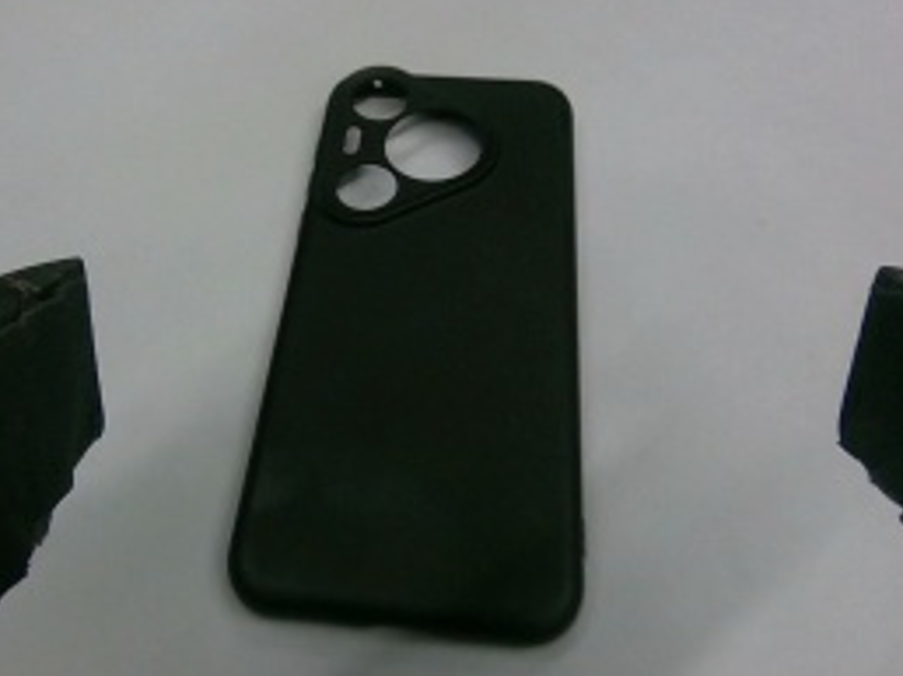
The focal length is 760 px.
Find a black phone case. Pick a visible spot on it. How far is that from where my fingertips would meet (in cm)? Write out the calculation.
Where the fingertips would meet: pixel (463, 314), depth ≈ 11.4 cm
Black phone case: pixel (428, 369), depth ≈ 18.9 cm
Forward = object depth − fingertip depth = 18.9 − 11.4 = 7.5 cm
Right of the fingertips ≈ -0.2 cm
Down from the fingertips ≈ 1.9 cm
Total distance = √(forward² + right² + down²) = √(7.5² + (-0.2)² + 1.9²) = 7.7 cm
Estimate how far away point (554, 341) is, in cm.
19.2
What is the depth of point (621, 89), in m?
0.254
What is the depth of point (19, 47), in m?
0.275
